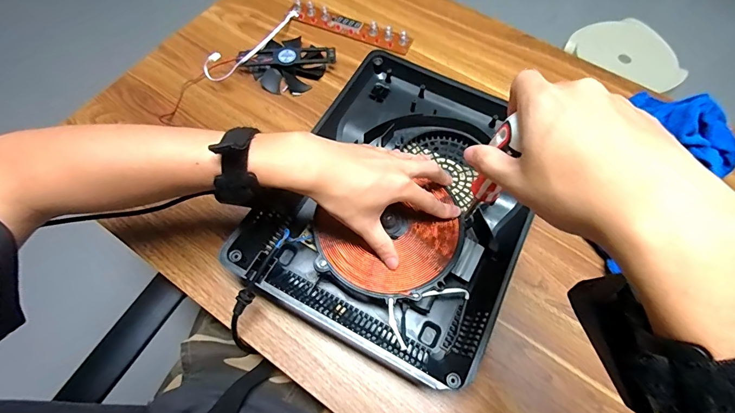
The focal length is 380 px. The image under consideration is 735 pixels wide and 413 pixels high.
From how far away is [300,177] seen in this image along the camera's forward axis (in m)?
0.321

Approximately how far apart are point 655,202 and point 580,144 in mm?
44

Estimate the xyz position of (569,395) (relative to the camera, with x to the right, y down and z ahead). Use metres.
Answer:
(0.205, 0.191, 0.387)

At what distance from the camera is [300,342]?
41.1 cm

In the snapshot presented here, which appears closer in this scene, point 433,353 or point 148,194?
point 148,194

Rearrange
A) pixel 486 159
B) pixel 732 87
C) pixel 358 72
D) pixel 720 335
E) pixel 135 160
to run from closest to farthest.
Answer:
pixel 720 335 < pixel 486 159 < pixel 135 160 < pixel 358 72 < pixel 732 87

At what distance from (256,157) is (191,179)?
0.055m

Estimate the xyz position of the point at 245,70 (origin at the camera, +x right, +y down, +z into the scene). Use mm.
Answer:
(-180, -200, 566)

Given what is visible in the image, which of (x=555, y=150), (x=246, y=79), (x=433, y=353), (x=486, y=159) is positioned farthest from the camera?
(x=246, y=79)

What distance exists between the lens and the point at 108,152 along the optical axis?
0.301m

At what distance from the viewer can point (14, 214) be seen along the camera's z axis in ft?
0.953

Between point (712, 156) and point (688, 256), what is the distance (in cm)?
47.2

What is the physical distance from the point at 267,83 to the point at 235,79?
2.08 inches

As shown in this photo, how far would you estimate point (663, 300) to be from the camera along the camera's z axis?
15.5cm

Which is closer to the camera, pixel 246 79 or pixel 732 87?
pixel 246 79

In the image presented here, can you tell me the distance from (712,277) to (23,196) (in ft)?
1.372

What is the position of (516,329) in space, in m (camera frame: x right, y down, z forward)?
(0.162, 0.133, 0.415)

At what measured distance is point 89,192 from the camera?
30.4 centimetres

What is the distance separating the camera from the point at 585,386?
0.392 m

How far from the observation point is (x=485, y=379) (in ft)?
1.292

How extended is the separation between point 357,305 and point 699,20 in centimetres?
237.3

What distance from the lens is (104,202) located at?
0.315 metres

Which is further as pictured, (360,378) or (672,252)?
(360,378)
